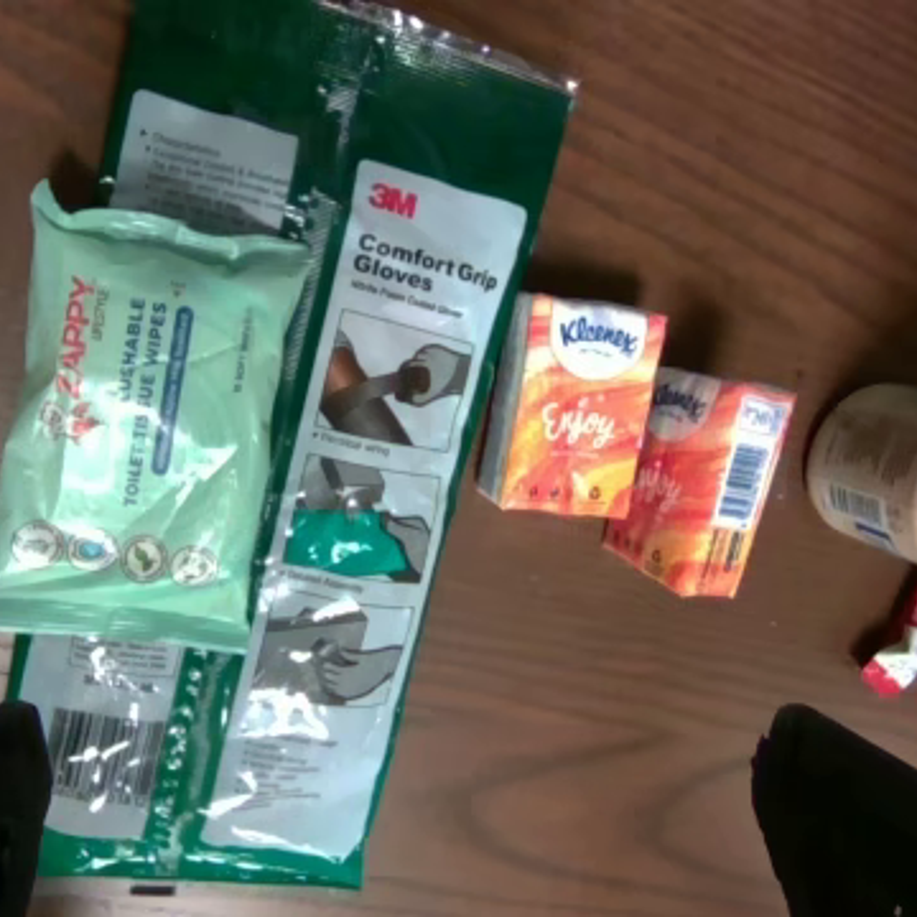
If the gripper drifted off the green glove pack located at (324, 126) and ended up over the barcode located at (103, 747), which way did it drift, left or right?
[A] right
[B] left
B

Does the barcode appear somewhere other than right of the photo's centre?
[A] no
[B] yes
B

